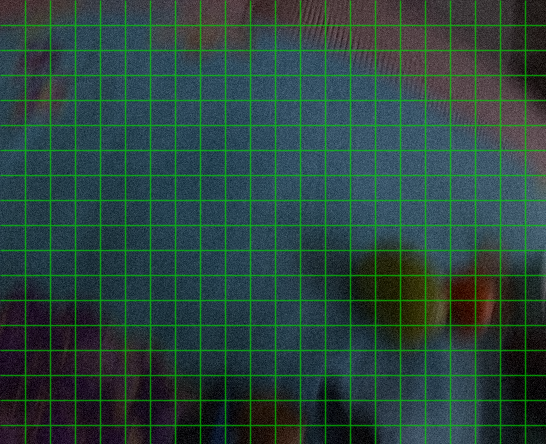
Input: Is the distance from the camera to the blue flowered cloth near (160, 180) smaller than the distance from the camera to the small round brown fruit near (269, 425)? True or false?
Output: false
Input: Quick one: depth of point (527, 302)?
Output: about 6.9 in
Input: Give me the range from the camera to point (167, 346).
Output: about 4.6 in
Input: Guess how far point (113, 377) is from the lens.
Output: about 4.1 in
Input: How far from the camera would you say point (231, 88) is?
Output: about 8.4 in
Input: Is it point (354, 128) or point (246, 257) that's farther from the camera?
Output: point (354, 128)
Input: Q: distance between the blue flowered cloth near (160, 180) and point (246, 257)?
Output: about 2.4 in
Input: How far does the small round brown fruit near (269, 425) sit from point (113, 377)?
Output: about 2.5 in
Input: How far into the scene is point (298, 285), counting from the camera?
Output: about 5.9 in
